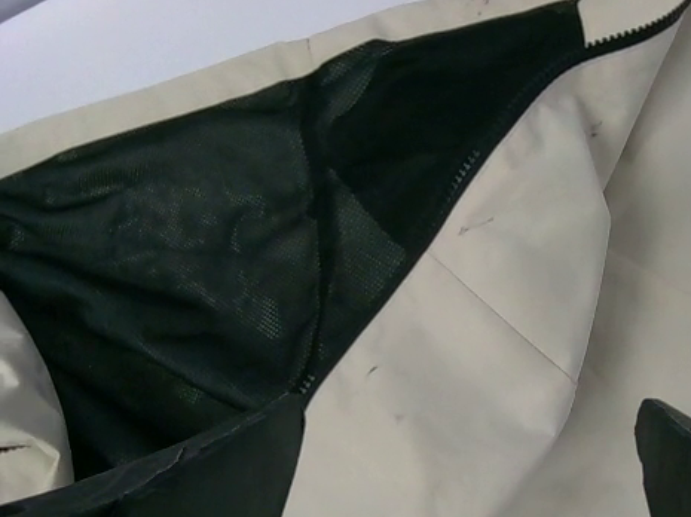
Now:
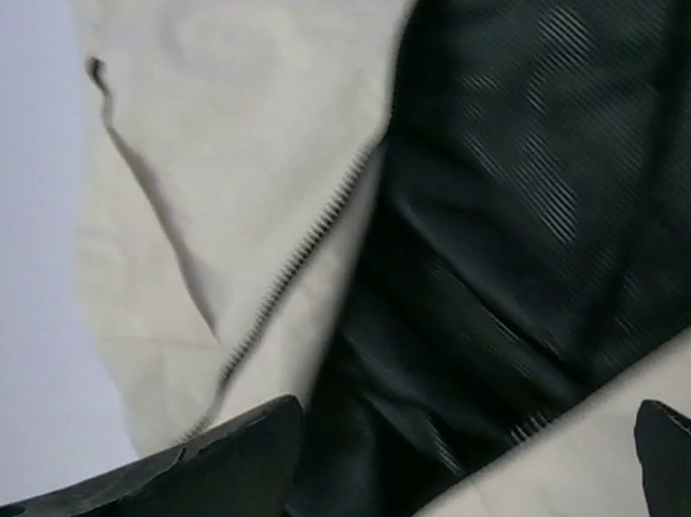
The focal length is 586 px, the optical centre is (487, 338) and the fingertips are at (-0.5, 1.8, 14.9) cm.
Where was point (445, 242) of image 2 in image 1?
[174, 362]
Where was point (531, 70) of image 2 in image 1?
[230, 227]
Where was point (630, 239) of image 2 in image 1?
[317, 324]
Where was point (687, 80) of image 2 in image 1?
[332, 209]
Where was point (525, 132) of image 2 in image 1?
[233, 270]
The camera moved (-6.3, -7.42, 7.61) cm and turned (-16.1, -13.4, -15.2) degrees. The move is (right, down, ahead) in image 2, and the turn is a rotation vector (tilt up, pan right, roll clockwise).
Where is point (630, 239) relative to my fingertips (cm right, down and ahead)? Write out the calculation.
In image 1: (317, 324)
Lens distortion: small
Corrected for the turn = (317, 324) rotated by (16.1, 13.4, 15.2) degrees = (484, 131)
Shift in x = 484 - 630 = -146 px
Pixels from centre = 484 - 487 = -3 px
Depth = (focal length * move right - pixels from centre * move ahead) / shift = (586 * (-6.3) - (-3) * 7.61) / (-146) = (-3691.8 - (-22.83)) / (-146) = -3668.97 / (-146) = 25.1 cm
Right of the camera = (x - centre x) * depth / focal length = (630 - 487) * 25.1 / 586 = 6.1 cm
Down from the camera = (y - centre y) * depth / focal length = (239 - 338) * 25.1 / 586 = -4.2 cm
From the fingertips = (right, down, depth) - fingertips = (6.1, -4.2, 25.1) - (-0.5, 1.8, 14.9) = (6.6, -6.0, 10.2) cm
Would closing now pinch that exact spot? no
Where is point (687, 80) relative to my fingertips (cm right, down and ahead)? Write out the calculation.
In image 1: (332, 209)
Lens distortion: small
Corrected for the turn = (332, 209) rotated by (16.1, 13.4, 15.2) degrees = (528, 5)
Shift in x = 528 - 687 = -159 px
Pixels from centre = 528 - 487 = 41 px
Depth = (focal length * move right - pixels from centre * move ahead) / shift = (586 * (-6.3) - 41 * 7.61) / (-159) = (-3691.8 - 312.01) / (-159) = -4003.81 / (-159) = 25.2 cm
Right of the camera = (x - centre x) * depth / focal length = (687 - 487) * 25.2 / 586 = 8.6 cm
Down from the camera = (y - centre y) * depth / focal length = (80 - 338) * 25.2 / 586 = -11.1 cm
From the fingertips = (right, down, depth) - fingertips = (8.6, -11.1, 25.2) - (-0.5, 1.8, 14.9) = (9.1, -12.9, 10.3) cm
Would closing now pinch that exact spot? no
